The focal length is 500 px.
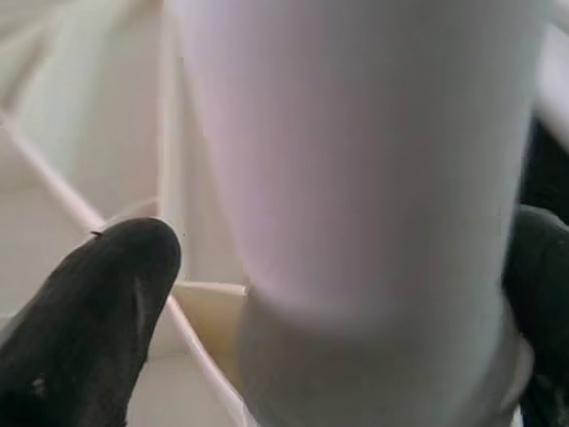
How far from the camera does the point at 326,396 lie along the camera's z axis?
0.217 ft

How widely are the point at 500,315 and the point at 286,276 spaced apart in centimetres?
3.0

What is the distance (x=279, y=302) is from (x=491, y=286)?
0.027 metres

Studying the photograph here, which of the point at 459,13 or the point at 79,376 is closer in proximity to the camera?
the point at 459,13

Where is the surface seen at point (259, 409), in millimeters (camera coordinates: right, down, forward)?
(-3, 27, 70)

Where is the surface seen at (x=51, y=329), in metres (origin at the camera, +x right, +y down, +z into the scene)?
(-0.028, 0.014, 0.061)

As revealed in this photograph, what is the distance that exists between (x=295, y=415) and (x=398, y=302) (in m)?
0.023

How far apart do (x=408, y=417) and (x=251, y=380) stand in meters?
0.021

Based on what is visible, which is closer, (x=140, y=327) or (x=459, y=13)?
(x=459, y=13)

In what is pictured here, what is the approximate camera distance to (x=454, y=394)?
0.214ft

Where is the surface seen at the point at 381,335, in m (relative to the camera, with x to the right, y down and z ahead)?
(0.012, 0.015, 0.061)

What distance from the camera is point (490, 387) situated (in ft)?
0.221

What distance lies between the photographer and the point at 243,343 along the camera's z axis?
0.071m

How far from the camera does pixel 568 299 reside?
0.065 meters

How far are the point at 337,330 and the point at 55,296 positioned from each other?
3.7cm

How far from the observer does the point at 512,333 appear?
0.070m

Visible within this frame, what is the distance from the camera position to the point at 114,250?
0.077m

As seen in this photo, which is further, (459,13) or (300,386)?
(300,386)

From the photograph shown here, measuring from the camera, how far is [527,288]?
70mm

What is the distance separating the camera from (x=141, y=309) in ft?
0.248
